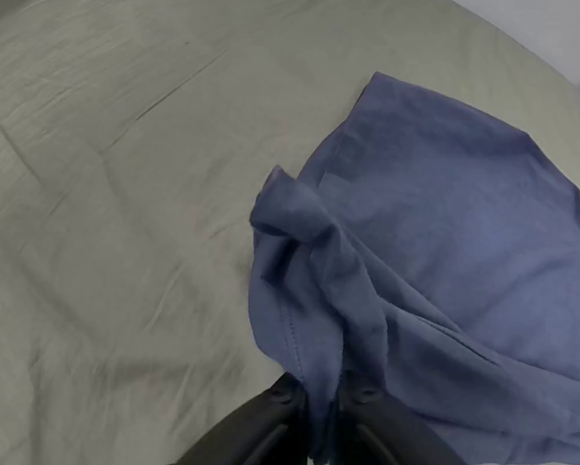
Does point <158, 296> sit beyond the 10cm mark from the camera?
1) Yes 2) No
1) Yes
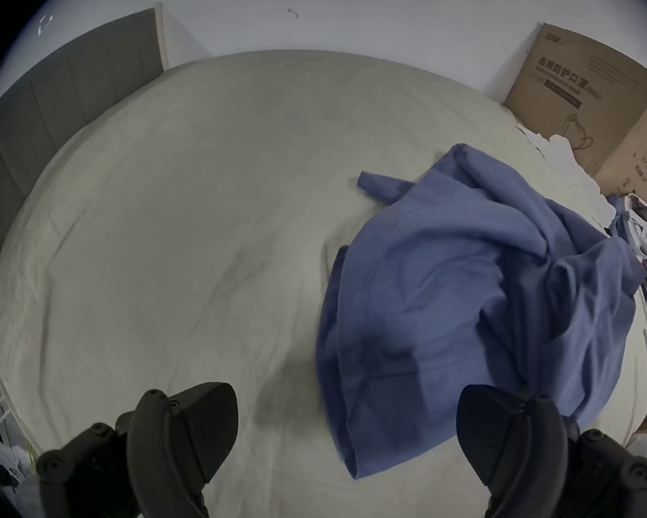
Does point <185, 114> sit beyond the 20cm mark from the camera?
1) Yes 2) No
1) Yes
